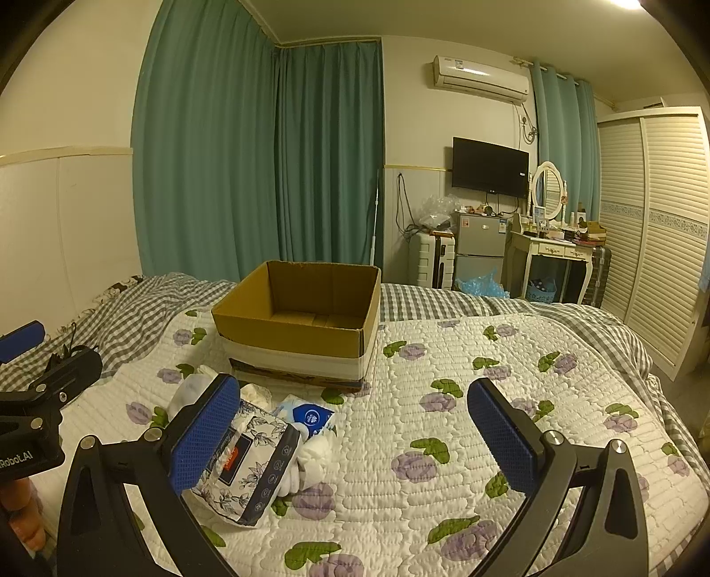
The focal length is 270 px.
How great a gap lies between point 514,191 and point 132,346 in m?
2.56

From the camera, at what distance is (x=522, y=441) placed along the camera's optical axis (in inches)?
2.42

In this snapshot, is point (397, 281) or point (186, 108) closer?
point (186, 108)

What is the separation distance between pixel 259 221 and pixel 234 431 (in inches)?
74.98

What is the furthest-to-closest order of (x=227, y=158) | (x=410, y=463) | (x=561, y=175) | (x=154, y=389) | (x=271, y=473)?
1. (x=561, y=175)
2. (x=227, y=158)
3. (x=154, y=389)
4. (x=410, y=463)
5. (x=271, y=473)

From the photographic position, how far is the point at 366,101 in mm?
1876

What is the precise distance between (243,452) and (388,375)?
0.25m

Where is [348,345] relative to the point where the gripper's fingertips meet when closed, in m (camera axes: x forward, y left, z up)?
(0.195, 0.010, -0.020)

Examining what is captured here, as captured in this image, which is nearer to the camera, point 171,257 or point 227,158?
point 171,257

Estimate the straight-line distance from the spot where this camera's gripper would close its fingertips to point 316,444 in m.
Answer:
0.17

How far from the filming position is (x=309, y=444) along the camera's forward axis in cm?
25.1

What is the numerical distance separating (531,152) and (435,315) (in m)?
2.34

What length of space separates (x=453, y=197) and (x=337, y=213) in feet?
3.23

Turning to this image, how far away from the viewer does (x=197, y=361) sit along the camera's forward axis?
40.4cm

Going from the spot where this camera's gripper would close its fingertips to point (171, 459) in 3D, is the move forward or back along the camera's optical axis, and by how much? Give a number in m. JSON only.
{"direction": "back", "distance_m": 0.077}

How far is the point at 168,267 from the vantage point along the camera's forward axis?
991 mm

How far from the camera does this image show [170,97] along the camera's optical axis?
73.4 centimetres

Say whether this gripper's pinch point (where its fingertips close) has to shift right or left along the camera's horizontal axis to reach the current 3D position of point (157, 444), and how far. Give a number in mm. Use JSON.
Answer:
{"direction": "left", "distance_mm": 58}

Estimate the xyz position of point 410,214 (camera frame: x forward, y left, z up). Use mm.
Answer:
(2161, -448, 687)

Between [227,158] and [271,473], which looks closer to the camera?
[271,473]

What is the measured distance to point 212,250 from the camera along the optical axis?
4.343ft

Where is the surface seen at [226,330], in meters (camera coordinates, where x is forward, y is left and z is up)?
(0.351, 0.182, -0.046)

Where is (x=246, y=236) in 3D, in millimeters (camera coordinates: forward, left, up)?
(1722, 740, 414)

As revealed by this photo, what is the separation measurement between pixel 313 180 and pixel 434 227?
1089 millimetres

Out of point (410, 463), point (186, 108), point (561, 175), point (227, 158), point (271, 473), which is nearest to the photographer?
point (271, 473)

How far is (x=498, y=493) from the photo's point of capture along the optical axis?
19.7 cm

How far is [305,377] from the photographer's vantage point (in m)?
0.37
